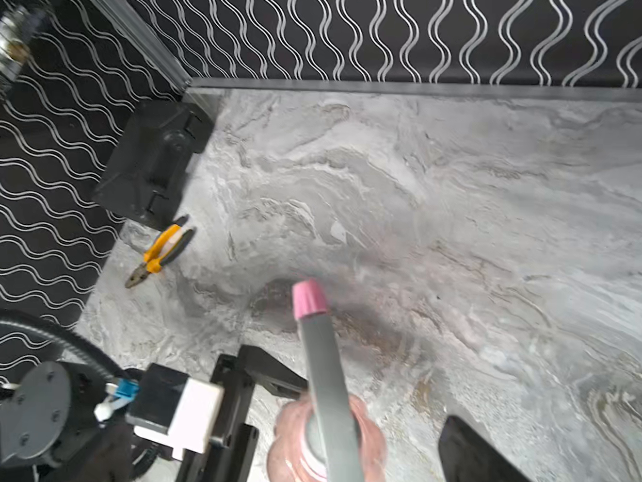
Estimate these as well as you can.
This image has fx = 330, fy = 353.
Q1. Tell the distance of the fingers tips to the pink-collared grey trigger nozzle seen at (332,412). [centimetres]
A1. 2.9 cm

